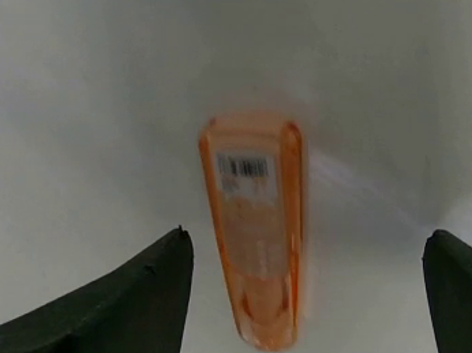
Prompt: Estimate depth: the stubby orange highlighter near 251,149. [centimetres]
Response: 13.7 cm

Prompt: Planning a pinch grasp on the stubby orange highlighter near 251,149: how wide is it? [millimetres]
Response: 24 mm

